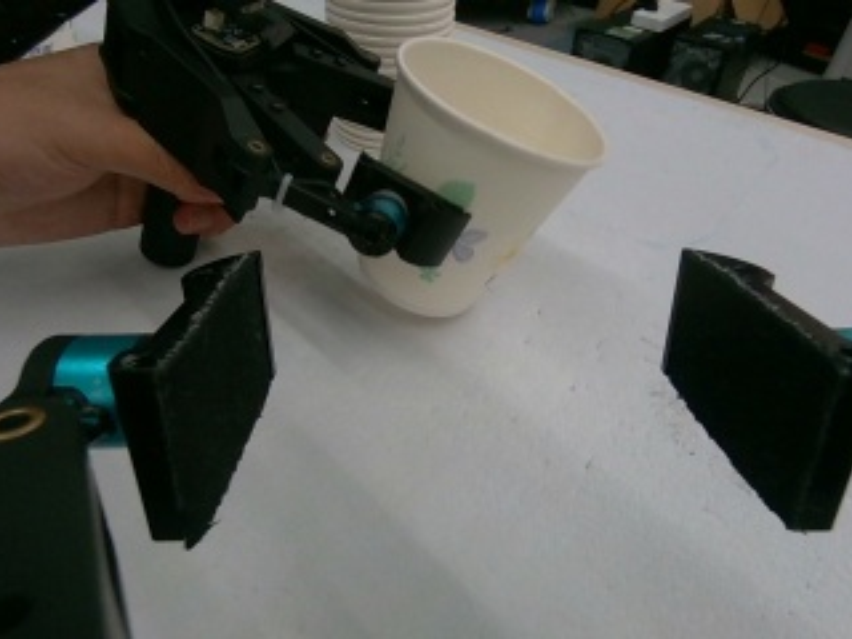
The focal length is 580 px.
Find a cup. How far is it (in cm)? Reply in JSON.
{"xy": [491, 139], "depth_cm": 17.2}
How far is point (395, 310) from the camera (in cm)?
24.3
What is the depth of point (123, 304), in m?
0.239
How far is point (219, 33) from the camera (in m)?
0.193
